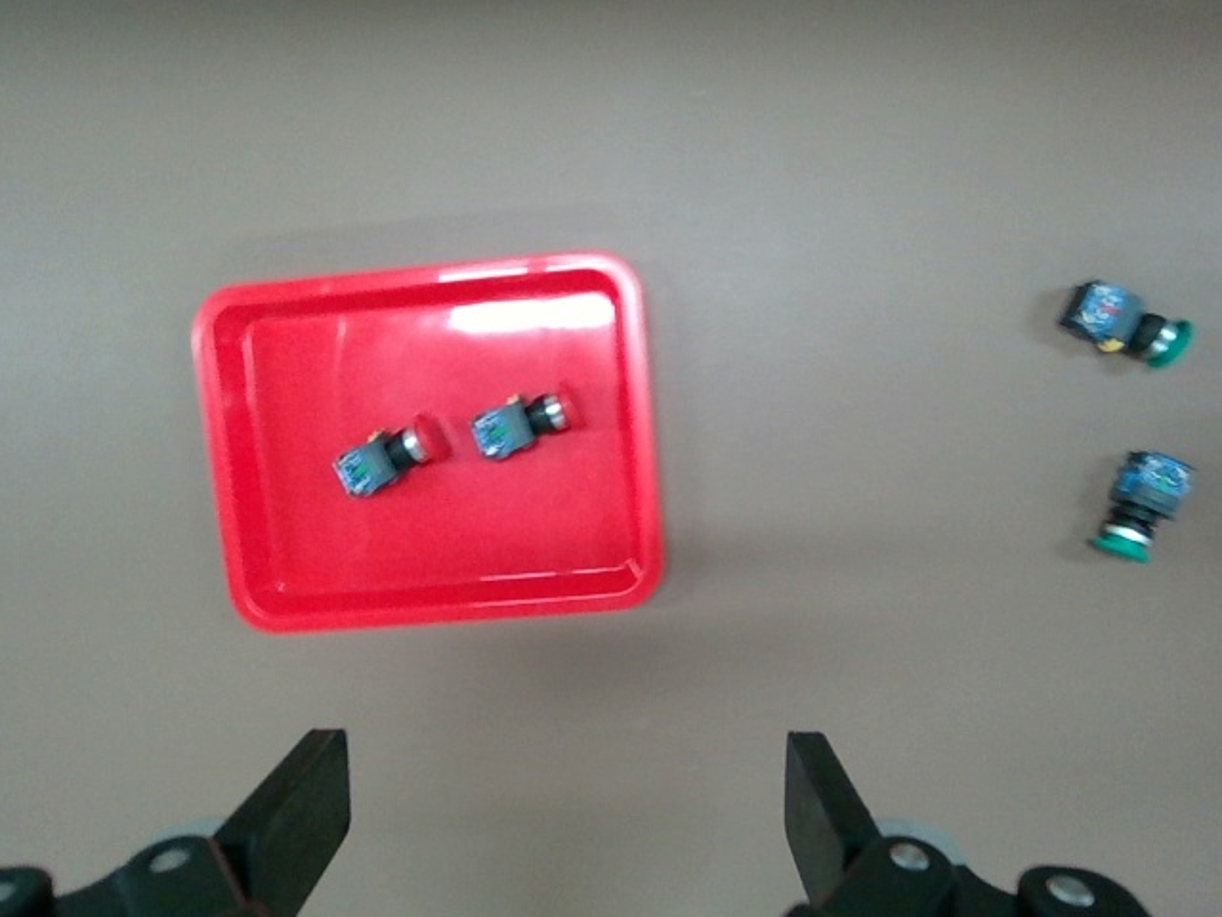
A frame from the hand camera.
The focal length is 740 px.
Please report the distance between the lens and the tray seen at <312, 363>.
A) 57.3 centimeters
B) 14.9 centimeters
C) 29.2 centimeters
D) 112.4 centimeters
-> A)
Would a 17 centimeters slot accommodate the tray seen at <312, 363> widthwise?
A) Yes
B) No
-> B)
